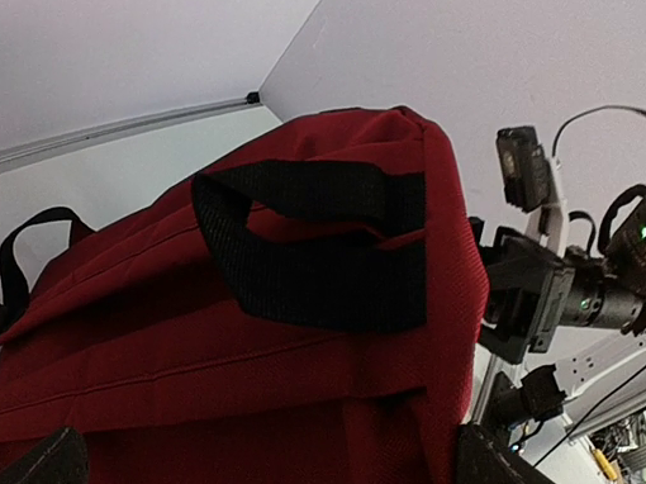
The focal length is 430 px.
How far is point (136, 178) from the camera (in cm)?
58.0
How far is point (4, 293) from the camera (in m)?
0.368
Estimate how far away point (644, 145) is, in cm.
53.1
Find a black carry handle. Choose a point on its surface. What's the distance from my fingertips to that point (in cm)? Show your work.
Where the fingertips would meet: at (275, 452), depth ≈ 9.4 cm
Black carry handle: at (326, 283), depth ≈ 12.5 cm
Forward = object depth - fingertip depth = 12.5 - 9.4 = 3.1 cm
Right of the fingertips ≈ 1.5 cm
Down from the fingertips ≈ -3.7 cm
Distance = sqrt(forward^2 + right^2 + down^2) = sqrt(3.1^2 + 1.5^2 + (-3.7)^2) = 5.1 cm
